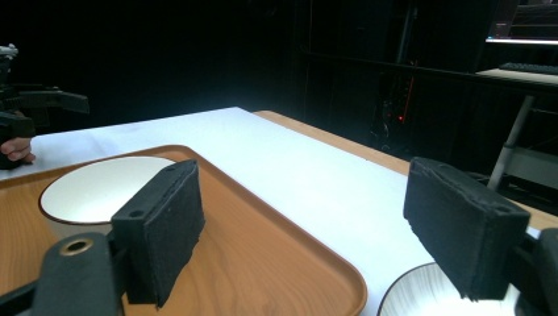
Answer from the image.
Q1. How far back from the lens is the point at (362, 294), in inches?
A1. About 8.6 in.

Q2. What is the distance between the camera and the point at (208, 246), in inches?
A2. About 10.7 in.

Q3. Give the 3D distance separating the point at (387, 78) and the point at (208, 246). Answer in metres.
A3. About 1.872 m.

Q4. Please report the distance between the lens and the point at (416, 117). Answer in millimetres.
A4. About 1761 mm.

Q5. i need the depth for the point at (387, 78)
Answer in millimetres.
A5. About 1862 mm.

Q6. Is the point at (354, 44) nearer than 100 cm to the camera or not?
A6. No.

